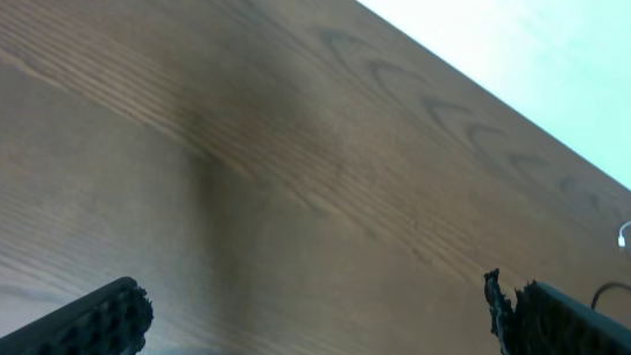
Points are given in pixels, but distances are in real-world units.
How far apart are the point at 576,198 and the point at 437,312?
411mm

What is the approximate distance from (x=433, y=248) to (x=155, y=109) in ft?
1.342

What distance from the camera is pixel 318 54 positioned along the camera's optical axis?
543 mm

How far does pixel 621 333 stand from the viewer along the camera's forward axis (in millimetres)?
68

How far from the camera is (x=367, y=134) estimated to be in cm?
54.3

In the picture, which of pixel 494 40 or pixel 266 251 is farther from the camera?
pixel 494 40

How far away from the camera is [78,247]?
37.6 cm

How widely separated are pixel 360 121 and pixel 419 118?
111 mm

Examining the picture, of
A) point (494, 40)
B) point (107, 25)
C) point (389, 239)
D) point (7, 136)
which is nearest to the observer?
point (7, 136)

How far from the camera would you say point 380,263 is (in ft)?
1.642

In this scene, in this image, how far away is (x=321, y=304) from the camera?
0.456m

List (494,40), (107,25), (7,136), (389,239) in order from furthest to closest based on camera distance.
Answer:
(494,40) → (389,239) → (107,25) → (7,136)

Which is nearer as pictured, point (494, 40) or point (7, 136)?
point (7, 136)

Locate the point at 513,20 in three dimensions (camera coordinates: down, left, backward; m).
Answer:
(-0.233, -0.294, -0.537)

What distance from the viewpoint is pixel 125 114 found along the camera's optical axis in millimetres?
421

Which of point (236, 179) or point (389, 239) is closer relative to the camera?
point (236, 179)

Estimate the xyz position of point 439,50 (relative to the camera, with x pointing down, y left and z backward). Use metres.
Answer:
(-0.218, -0.214, -0.634)

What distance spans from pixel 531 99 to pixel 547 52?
11.0cm

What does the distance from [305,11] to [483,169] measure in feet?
1.257

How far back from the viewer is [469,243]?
22.42 inches

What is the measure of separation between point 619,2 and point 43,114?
697 millimetres

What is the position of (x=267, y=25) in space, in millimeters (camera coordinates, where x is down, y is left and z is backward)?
(-211, 66, -522)

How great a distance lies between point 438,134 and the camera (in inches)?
23.54
